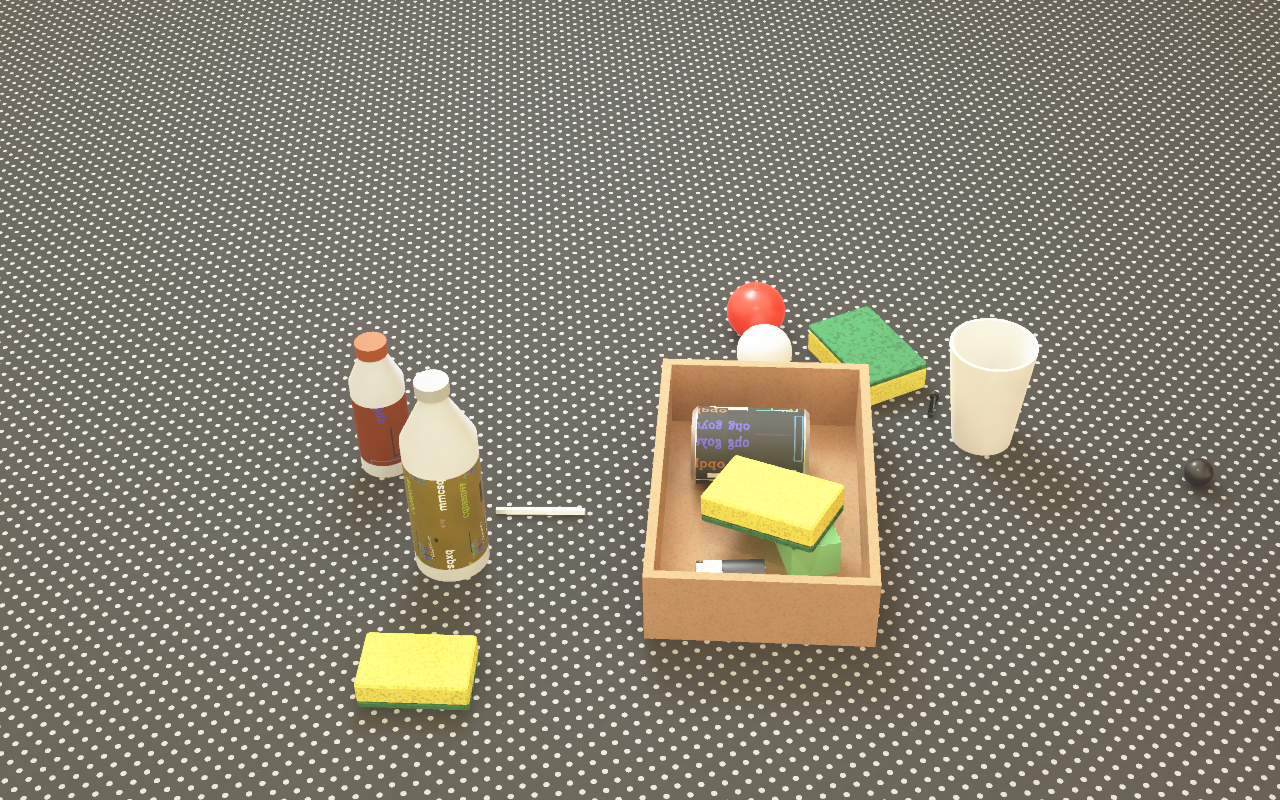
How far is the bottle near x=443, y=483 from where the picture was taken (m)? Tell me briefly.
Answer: The bottle near x=443, y=483 has a depth from the camera of 1.45 meters.
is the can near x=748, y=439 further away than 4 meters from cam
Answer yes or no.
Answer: No
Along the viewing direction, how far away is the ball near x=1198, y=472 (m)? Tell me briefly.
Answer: Looking through the camera, the ball near x=1198, y=472 is about 1.58 meters away.
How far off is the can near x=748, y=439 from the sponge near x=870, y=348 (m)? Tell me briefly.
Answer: From the sponge near x=870, y=348 to the can near x=748, y=439 it is 0.23 meters.
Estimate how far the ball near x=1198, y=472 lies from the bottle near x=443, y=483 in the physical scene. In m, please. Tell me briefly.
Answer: The straight-line distance between the bottle near x=443, y=483 and the ball near x=1198, y=472 is 0.71 meters.
